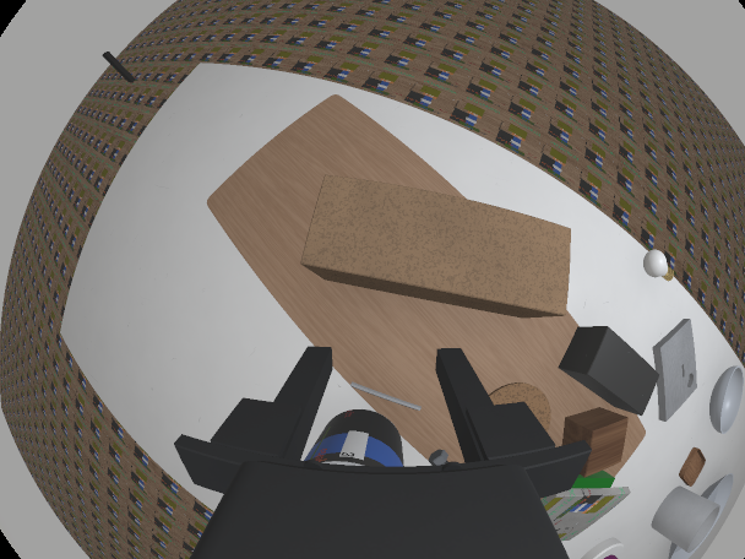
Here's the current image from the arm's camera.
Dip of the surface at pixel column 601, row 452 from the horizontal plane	0°
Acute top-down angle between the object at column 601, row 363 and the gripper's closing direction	32°
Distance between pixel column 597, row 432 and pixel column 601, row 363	2.6 inches
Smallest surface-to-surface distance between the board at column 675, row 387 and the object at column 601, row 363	2.1 inches
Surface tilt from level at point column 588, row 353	89°
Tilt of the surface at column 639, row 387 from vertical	90°
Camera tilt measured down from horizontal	81°
